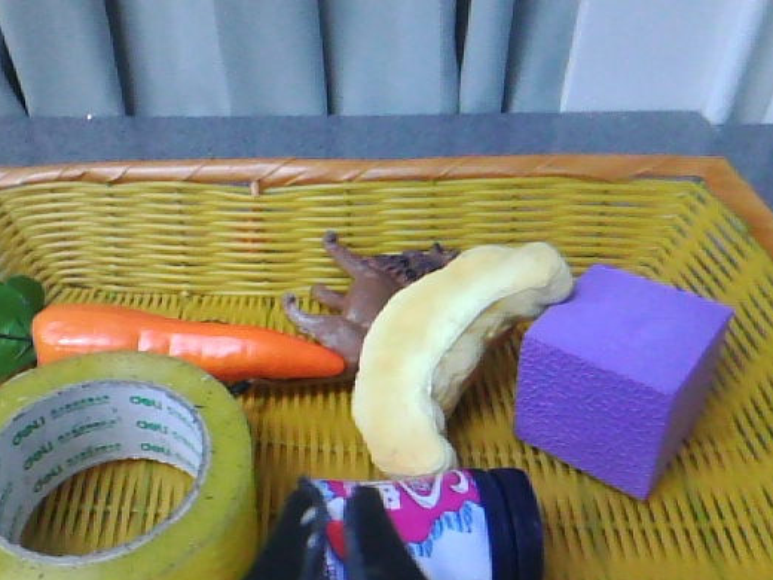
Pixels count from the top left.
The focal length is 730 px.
Taken left-right from the claw, the purple block is located 11 cm to the right.
To line up with the small can, the gripper must shift right.
Relative to the jaws, the side-to-side position of the carrot is 4 cm to the left.
